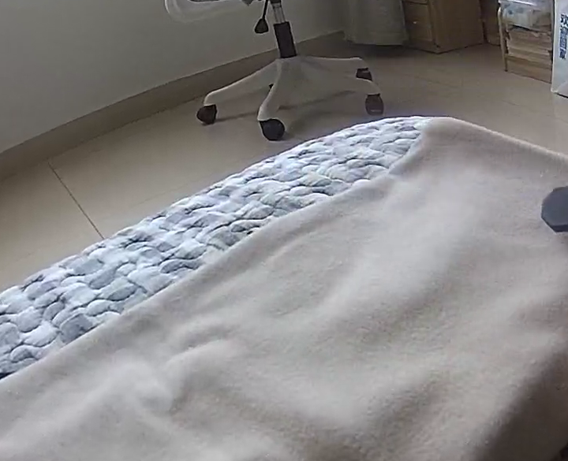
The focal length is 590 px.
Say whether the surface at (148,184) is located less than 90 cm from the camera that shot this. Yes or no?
no
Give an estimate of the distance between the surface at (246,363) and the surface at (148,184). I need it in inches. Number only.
55.2
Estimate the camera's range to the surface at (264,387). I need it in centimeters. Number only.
18.9
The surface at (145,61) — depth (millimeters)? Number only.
2069
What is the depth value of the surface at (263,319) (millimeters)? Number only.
217
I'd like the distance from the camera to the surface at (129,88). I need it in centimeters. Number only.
207.3
